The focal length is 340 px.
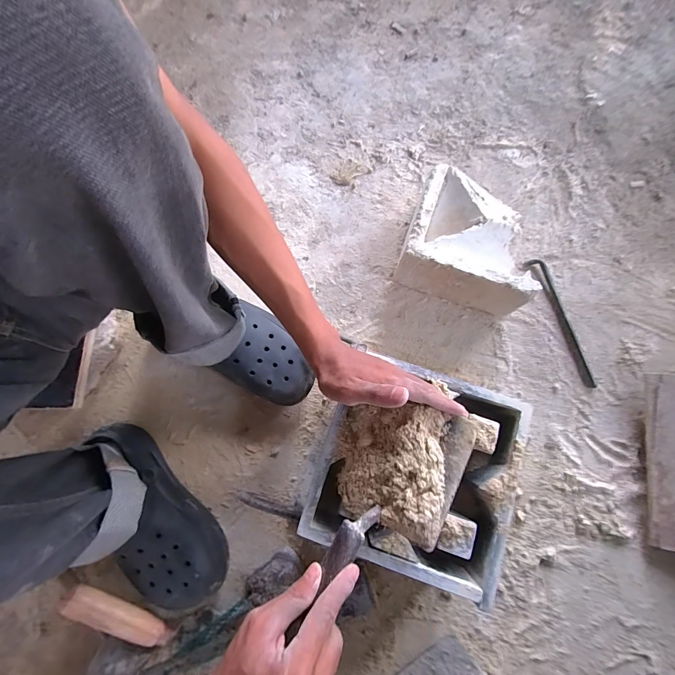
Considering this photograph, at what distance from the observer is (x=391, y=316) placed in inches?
22.43

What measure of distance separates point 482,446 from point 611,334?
1.181 feet

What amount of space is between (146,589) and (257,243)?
464mm

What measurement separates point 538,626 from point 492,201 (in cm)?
62.9

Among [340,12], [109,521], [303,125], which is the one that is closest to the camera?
[109,521]

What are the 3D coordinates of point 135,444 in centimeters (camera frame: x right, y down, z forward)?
(-28.8, 15.3, 47.8)

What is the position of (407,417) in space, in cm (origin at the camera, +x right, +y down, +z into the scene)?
(7.5, 8.6, 35.7)

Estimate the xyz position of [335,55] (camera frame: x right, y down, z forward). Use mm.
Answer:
(-4, -594, 706)

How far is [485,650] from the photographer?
1.515ft

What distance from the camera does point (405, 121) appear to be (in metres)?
0.670

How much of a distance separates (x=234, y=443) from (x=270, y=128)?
589 millimetres

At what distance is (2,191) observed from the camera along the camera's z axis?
0.123 metres

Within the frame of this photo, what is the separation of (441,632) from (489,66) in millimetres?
1013

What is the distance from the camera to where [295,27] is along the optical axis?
0.722m

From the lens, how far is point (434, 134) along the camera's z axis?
0.666 metres

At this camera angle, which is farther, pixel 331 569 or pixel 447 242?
pixel 447 242

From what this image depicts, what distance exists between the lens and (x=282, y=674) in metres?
0.230

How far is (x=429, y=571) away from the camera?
37.4 centimetres

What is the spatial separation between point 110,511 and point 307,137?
67.4cm

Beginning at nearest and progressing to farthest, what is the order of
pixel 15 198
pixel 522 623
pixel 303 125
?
1. pixel 15 198
2. pixel 522 623
3. pixel 303 125

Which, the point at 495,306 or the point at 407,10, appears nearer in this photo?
the point at 495,306

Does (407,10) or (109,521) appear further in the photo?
(407,10)

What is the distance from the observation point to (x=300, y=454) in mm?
524
